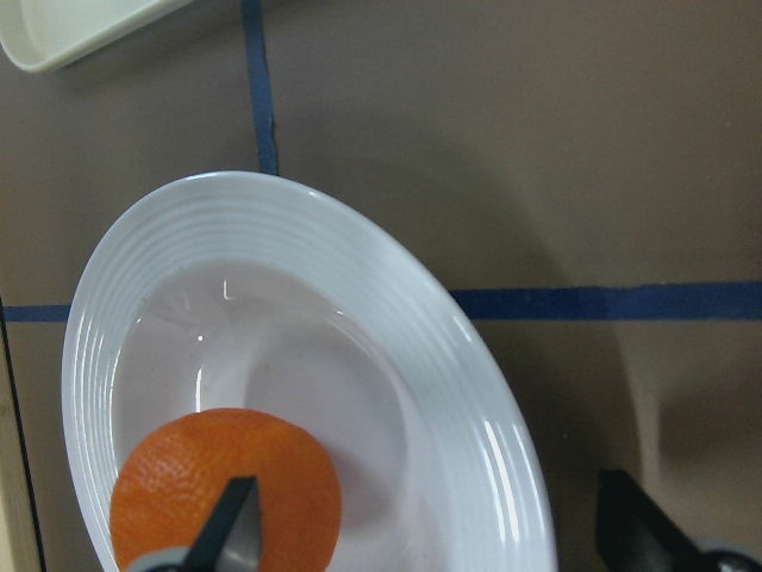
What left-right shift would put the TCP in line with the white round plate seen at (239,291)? 65 millimeters left
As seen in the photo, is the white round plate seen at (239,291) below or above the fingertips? Above
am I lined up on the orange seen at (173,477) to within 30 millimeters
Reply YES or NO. NO
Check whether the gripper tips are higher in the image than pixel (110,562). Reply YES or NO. YES
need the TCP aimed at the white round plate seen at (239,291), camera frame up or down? Up
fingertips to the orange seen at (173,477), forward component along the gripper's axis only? Around 7 millimeters
